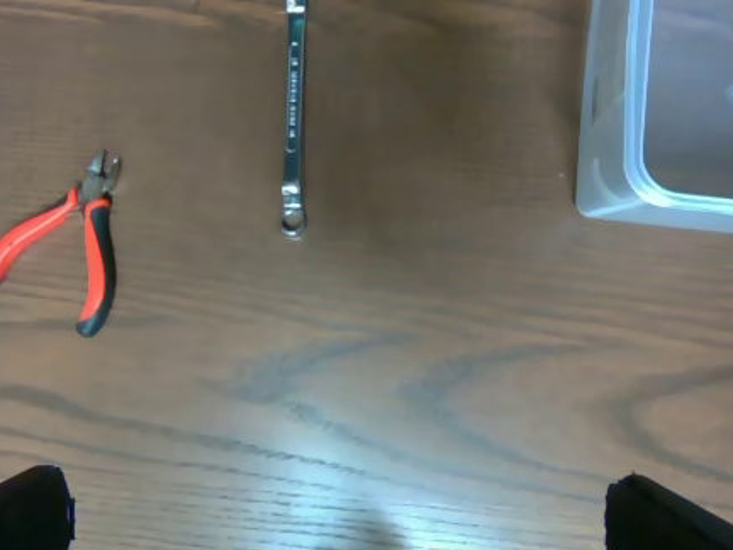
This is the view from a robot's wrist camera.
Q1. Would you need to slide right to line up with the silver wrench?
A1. no

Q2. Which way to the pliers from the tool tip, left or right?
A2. Left!

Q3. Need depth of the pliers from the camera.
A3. Depth: 0.333 meters.

